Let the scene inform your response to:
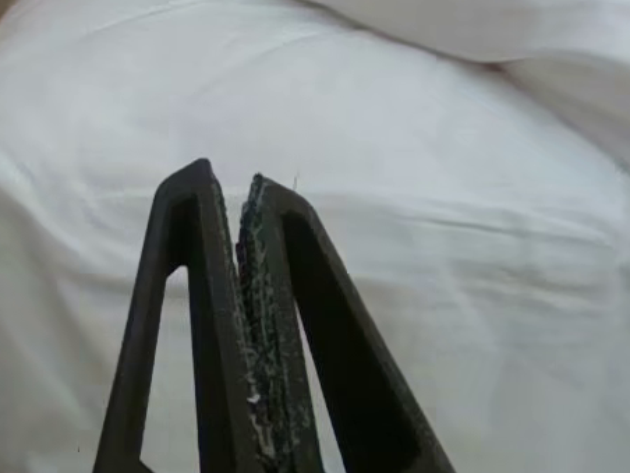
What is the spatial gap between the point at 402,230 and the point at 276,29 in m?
0.185

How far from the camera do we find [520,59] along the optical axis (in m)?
0.510

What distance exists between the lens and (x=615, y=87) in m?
0.481

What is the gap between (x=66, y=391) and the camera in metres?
0.519

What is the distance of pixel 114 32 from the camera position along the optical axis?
582 millimetres

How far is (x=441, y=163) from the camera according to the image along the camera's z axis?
19.31 inches

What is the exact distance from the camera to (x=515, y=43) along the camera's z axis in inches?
20.15

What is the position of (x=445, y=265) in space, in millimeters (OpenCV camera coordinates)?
(65, 16, 482)

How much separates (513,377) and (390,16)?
0.231 metres

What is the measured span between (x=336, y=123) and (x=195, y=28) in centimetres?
14.4

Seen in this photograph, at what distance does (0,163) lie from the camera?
0.481 meters

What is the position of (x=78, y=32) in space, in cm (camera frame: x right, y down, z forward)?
(-15.8, -13.5, 58.7)

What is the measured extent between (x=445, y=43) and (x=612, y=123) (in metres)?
0.112

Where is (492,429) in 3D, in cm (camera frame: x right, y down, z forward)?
(9.6, 10.8, 52.4)

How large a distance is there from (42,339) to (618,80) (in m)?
0.337

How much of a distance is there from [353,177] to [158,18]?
8.32 inches

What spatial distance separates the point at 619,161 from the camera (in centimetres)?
49.3

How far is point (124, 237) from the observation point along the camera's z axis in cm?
48.0
